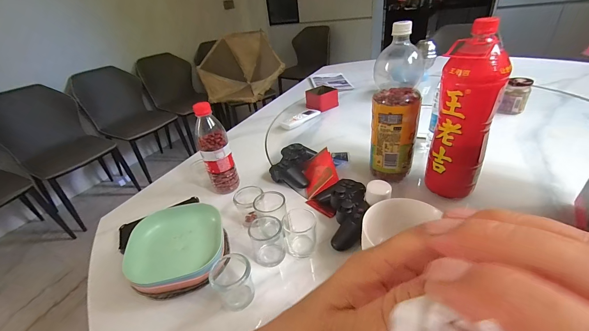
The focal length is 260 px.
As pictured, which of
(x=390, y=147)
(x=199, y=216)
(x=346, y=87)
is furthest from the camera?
(x=346, y=87)

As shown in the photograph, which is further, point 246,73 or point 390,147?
point 246,73

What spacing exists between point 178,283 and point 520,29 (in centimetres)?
118.7

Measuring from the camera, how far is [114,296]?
0.395 meters

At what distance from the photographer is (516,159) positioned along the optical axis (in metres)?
0.594

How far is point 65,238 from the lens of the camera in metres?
1.677

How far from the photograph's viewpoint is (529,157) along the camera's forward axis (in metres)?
0.587

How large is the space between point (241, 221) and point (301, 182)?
0.149 metres

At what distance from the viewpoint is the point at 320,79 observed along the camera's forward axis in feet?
4.353

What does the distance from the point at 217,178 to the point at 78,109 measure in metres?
1.845

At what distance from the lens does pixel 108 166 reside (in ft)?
7.141

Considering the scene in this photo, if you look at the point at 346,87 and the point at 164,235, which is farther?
the point at 346,87

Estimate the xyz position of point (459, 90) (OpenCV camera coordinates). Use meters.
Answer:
(0.251, -0.114, 0.400)

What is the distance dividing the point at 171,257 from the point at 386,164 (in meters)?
0.430

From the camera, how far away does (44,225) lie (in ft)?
6.664

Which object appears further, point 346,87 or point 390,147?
point 346,87

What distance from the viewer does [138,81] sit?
7.554 ft

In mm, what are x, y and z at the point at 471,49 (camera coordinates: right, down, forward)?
(258, -169, 381)

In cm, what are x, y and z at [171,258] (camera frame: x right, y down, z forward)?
(-19.5, 14.8, 41.4)

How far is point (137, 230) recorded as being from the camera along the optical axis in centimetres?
43.0

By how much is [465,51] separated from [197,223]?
511mm

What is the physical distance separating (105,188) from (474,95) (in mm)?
2769

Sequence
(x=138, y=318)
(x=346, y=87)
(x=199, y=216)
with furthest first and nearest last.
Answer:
(x=346, y=87) > (x=199, y=216) > (x=138, y=318)
